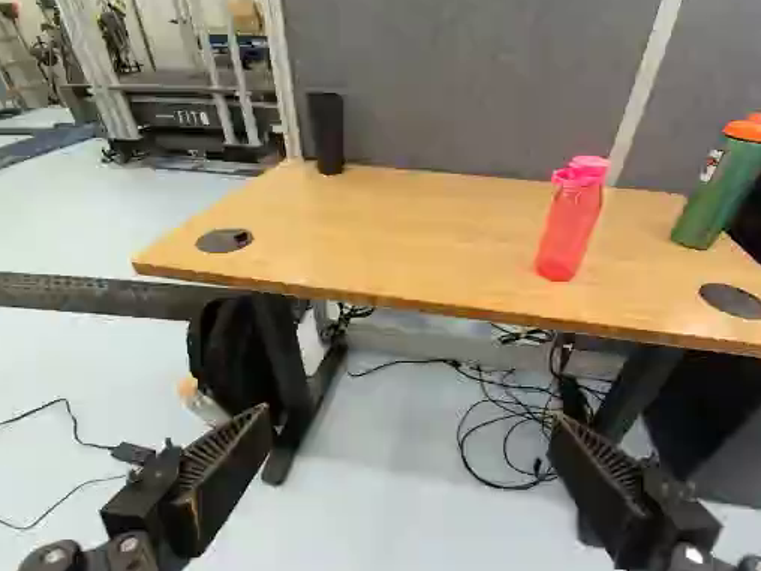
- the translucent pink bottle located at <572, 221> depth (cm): 49
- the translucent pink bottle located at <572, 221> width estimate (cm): 7
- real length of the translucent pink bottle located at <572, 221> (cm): 17
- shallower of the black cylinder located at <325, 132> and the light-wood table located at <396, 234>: light-wood table
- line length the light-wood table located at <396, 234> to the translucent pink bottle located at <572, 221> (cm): 30
